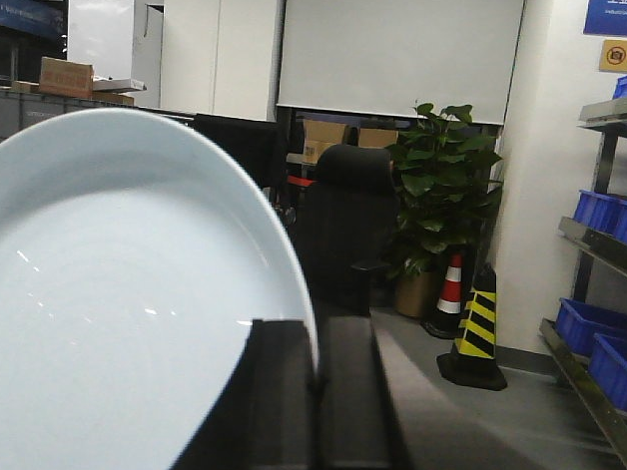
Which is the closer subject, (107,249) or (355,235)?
(107,249)

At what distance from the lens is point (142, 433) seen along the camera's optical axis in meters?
0.14

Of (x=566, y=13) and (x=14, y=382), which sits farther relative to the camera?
(x=566, y=13)

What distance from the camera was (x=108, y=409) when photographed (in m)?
0.15

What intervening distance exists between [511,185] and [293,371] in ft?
8.78

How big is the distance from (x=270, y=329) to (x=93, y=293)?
79 millimetres

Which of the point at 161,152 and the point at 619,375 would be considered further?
the point at 619,375

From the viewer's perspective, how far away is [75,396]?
0.489 feet

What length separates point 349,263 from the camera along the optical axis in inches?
74.65

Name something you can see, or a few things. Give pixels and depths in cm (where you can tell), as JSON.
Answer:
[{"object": "plant", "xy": [447, 185]}, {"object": "office chair", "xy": [342, 224], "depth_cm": 191.3}, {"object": "plate", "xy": [124, 294], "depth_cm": 15.3}, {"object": "striped cone", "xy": [477, 328]}]

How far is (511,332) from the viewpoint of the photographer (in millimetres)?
2559

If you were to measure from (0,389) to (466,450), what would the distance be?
144mm

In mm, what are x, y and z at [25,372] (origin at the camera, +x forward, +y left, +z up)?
(153, 88, -42)

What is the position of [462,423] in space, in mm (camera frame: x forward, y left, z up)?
(77, -23, -29)

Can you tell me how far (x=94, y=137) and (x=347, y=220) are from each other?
176.1 cm

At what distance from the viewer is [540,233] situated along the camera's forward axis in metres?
2.46

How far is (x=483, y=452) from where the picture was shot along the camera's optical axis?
0.07 metres

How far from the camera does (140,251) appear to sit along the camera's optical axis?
15.5cm
